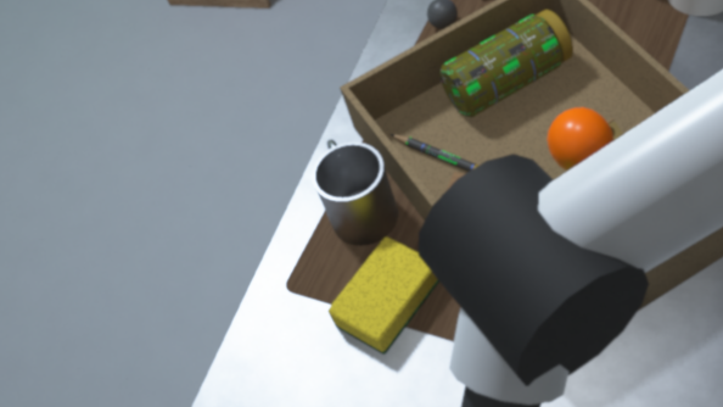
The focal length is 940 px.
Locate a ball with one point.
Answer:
(442, 12)

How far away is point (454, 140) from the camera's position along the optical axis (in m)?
1.11

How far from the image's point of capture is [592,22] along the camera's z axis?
1093 millimetres

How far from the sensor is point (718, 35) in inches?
43.94

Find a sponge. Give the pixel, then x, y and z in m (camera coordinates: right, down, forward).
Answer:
(384,295), at (0.024, 0.095, 0.968)

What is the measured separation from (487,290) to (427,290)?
47.5 cm

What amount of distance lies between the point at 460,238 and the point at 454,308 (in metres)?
0.46

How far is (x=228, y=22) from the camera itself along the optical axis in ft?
7.62

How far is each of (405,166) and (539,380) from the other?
50.1 centimetres

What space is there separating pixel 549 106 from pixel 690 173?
0.64m

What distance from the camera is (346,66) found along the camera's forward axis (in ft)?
7.05

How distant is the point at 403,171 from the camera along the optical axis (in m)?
1.01

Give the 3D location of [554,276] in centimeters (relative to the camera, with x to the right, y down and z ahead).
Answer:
(10.2, 3.8, 49.0)

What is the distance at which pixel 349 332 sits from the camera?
3.210 feet

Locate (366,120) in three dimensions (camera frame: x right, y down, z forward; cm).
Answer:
(0.7, -9.4, 105.8)

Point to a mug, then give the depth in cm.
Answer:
[348, 180], 107.4 cm

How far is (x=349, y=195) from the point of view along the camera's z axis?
109.2 centimetres
